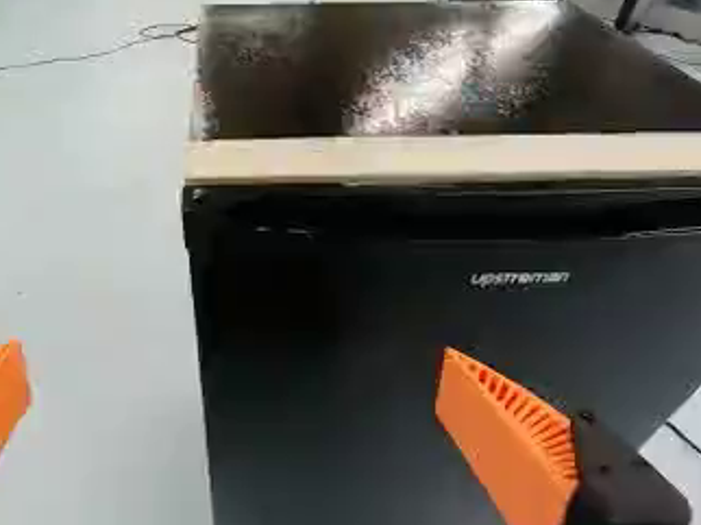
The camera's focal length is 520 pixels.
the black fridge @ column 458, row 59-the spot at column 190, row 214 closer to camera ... the spot at column 190, row 214
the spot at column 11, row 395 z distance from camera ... 149 millimeters
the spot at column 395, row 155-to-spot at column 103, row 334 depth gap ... 778 millimeters
